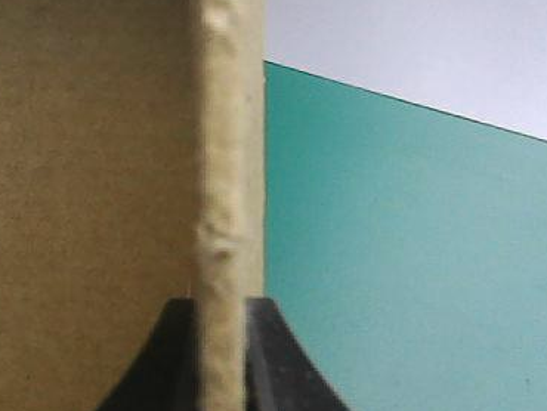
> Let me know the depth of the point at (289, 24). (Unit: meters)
0.748 meters
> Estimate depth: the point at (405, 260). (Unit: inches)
23.1 inches
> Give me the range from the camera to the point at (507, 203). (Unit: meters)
0.611 meters
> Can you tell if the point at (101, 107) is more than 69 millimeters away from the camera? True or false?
true
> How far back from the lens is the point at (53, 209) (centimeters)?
17.7 centimeters
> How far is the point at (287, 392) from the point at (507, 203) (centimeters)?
55.3 centimeters
